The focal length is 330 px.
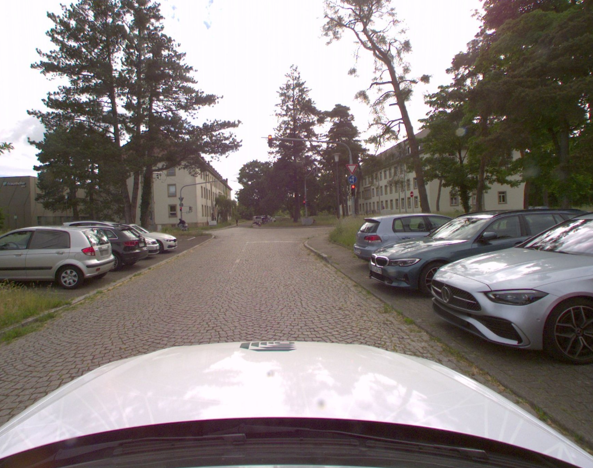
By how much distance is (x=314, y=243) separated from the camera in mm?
17254

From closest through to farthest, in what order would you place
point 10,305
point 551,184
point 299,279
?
point 10,305
point 299,279
point 551,184

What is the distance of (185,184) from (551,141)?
47206 millimetres

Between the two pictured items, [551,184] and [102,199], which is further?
[102,199]

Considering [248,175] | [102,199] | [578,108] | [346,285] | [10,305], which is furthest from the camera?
[248,175]

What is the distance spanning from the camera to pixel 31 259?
7.28m

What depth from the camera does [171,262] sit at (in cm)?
1254

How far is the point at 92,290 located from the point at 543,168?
2794 centimetres

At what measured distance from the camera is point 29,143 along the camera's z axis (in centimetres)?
2088

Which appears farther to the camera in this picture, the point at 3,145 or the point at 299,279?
the point at 3,145

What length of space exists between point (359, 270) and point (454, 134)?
29.3m

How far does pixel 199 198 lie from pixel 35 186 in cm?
2510

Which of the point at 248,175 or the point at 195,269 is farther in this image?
the point at 248,175

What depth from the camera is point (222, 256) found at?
1316cm

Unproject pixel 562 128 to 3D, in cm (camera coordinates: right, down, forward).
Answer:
(1607, -646, 2193)

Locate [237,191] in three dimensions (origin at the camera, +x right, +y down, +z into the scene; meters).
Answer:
(-11.92, -8.32, 64.30)

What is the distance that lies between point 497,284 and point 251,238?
817 inches

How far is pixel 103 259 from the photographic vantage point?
8191mm

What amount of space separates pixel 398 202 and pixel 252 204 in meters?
31.4

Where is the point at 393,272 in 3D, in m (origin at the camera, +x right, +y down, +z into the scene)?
(1.75, 0.70, 6.48)

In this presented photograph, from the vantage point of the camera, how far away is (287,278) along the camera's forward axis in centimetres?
815

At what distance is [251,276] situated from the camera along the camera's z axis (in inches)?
337

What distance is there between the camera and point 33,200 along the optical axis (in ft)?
174
